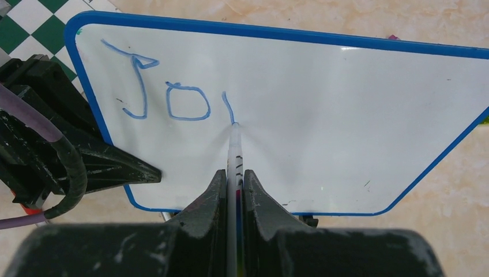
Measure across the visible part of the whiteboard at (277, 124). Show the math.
Actual size ≈ 29.7 cm
Endpoints: (91, 108), (459, 141)
Size in pixels = √((459 − 91)² + (141 − 108)²) = 369 px
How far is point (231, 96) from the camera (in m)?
0.17
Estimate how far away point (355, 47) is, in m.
0.15
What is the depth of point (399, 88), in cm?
16.9
